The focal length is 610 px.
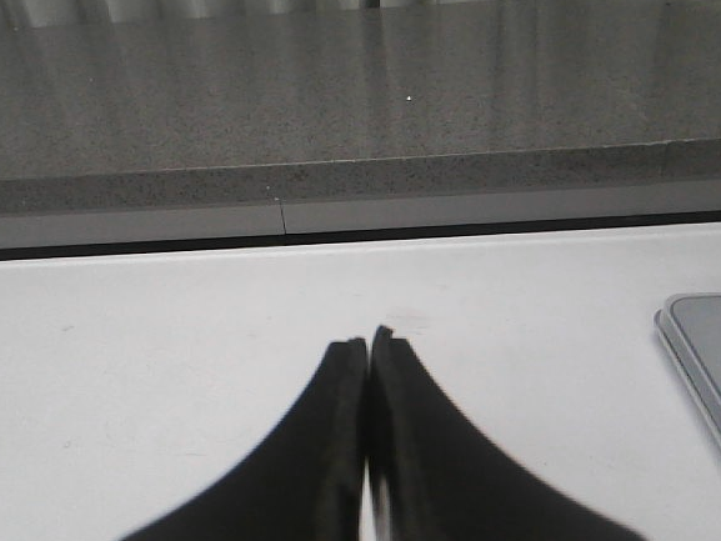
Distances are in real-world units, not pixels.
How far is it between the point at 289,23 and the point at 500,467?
1.067m

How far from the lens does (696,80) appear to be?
2.251 feet

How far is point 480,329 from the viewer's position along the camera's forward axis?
517 millimetres

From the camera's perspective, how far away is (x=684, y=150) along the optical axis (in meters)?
0.566

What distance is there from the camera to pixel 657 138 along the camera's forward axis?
0.570 metres

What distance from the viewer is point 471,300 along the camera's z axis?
548mm

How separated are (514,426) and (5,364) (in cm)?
41.2

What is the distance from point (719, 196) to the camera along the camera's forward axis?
1.996ft

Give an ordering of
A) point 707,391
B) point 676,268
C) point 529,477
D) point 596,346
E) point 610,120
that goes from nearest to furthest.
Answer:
point 529,477, point 707,391, point 596,346, point 676,268, point 610,120

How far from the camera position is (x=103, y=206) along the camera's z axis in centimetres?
61.3

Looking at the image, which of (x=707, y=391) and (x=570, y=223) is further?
(x=570, y=223)

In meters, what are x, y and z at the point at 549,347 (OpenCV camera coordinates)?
(0.151, 0.062, 0.494)

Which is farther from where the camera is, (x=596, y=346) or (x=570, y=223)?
(x=570, y=223)

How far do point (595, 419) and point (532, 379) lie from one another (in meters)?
0.052

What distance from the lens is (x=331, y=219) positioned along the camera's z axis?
62.8cm

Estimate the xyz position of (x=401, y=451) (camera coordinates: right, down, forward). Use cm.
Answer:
(0.5, 2.4, 8.2)

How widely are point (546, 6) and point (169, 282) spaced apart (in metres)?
0.795

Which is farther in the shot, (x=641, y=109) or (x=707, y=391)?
(x=641, y=109)

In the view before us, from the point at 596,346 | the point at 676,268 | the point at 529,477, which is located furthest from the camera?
the point at 676,268

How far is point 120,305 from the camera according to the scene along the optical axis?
574 mm

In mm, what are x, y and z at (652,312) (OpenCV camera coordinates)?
(246, 35, 518)

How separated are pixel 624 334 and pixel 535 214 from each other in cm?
16.8

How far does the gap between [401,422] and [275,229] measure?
560 mm
